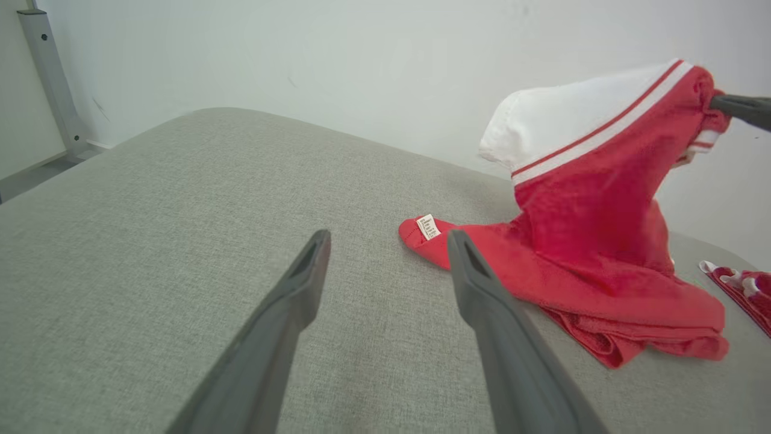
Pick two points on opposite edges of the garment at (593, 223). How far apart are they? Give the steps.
Real size ≈ 21.5 cm
Edges: (593, 79), (593, 354)
Apparent size = 354 - 79 = 275 px
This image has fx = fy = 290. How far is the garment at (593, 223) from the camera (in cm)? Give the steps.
Depth = focal length * real size / apparent size = 290 * 21.5 / 275 = 22.7 cm
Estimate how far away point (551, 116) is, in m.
0.249
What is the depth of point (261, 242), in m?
0.224
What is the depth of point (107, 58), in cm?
57.9
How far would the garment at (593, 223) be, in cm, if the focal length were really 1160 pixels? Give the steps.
Depth = focal length * real size / apparent size = 1160 * 21.5 / 275 = 90.7 cm
